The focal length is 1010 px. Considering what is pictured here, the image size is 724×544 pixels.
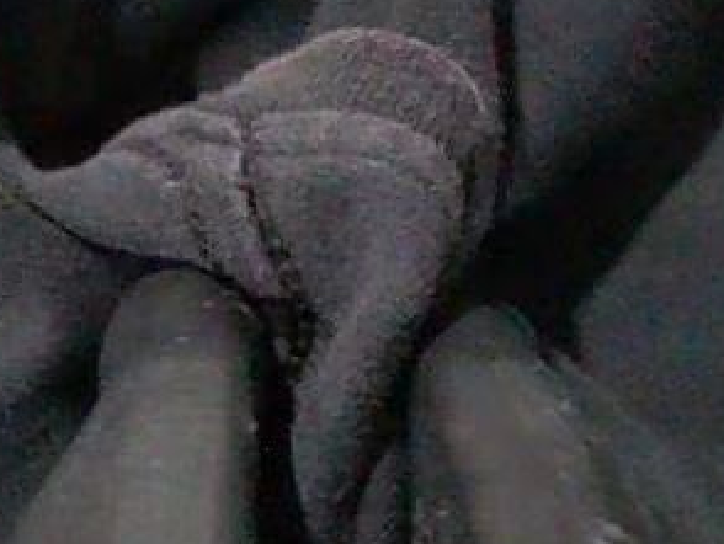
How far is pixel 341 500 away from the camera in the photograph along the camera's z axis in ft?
0.237

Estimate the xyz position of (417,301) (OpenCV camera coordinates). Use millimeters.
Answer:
(4, 2, 76)

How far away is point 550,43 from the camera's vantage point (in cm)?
9.9

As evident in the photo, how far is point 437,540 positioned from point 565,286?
0.161ft

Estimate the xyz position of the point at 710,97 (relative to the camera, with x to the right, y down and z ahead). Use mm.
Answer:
(36, -18, 108)

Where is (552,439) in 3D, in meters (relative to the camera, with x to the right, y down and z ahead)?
(0.012, 0.011, 0.065)

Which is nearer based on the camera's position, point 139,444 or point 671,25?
point 139,444

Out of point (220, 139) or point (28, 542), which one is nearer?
point (28, 542)

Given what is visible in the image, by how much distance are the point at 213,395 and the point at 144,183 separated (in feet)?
0.081

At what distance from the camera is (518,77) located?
3.82 inches

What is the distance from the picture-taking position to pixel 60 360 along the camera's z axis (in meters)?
0.084

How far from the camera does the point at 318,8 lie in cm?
10.9

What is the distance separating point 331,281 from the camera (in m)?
0.079

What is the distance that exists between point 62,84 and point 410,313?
5.3 centimetres

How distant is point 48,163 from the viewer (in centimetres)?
10.5

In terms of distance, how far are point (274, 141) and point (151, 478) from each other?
32mm

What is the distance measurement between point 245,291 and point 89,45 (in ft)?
0.139

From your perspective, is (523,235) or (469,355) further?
(523,235)

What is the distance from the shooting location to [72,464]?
6.2 cm

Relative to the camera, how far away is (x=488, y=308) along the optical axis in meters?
0.080
